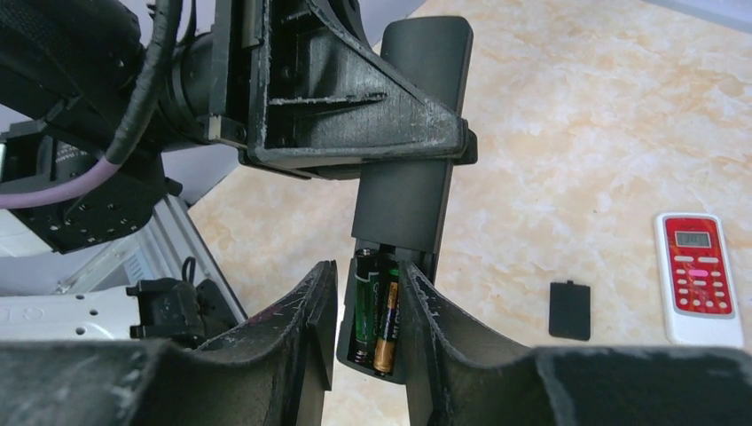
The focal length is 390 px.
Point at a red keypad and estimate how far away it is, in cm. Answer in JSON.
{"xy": [698, 268], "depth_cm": 36.1}
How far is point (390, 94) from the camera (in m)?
0.146
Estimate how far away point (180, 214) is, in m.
0.638
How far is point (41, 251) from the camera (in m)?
0.234
